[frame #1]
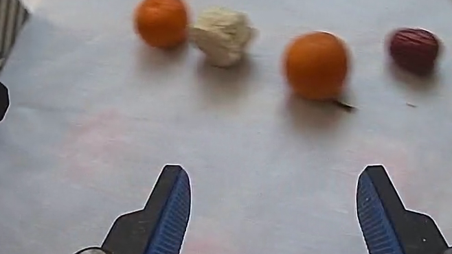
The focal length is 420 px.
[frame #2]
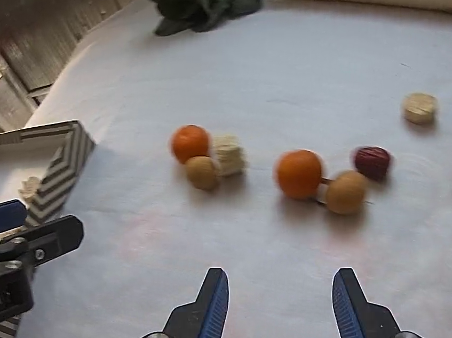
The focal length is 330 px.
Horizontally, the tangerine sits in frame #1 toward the right.
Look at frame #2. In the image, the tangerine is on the right.
